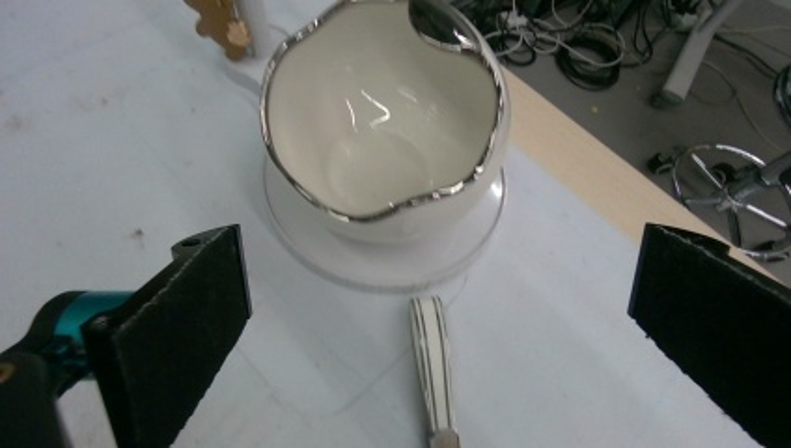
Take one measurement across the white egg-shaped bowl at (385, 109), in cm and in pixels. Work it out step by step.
True span ≈ 12.5 cm
Edge pixels: (262, 121), (508, 121)
Apparent span = 508 - 262 = 246 px
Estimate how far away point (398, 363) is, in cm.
23.6
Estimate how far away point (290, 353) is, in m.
0.231
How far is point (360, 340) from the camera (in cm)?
23.9
